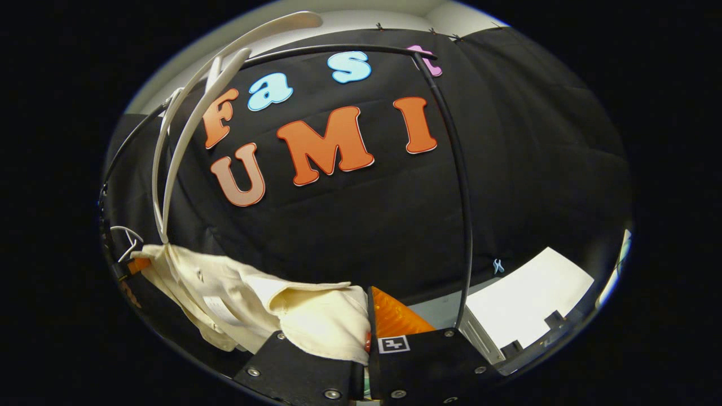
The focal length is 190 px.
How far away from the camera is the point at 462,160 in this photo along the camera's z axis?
0.898ft

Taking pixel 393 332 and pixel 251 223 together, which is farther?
pixel 251 223

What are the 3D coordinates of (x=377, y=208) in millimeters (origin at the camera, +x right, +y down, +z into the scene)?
(78, 6, 870)

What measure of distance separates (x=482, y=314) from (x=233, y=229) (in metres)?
1.357

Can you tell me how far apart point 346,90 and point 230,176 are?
0.757 m

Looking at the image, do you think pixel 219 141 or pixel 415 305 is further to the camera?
pixel 415 305

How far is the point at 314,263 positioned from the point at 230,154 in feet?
2.712

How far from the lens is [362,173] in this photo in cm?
80.6

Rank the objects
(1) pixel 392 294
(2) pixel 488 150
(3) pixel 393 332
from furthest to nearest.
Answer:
(1) pixel 392 294
(2) pixel 488 150
(3) pixel 393 332

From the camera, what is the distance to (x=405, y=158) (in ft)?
2.622

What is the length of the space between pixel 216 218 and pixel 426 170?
1250 millimetres

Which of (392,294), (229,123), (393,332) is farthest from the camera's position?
(392,294)

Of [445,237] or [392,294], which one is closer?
[445,237]

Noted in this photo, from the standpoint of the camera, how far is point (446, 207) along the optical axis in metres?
0.903

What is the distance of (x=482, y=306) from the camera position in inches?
17.26

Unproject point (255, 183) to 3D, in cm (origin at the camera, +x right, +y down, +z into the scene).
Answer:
(-52.5, -13.3, 77.4)

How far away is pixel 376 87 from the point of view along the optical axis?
66.6 cm

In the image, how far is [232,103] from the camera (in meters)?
0.609

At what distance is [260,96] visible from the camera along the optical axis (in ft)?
2.054

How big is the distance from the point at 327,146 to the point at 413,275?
992 millimetres

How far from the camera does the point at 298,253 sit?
93.9 cm

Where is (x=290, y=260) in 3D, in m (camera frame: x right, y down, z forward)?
(-0.420, 0.354, 0.958)

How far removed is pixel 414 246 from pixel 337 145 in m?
0.732
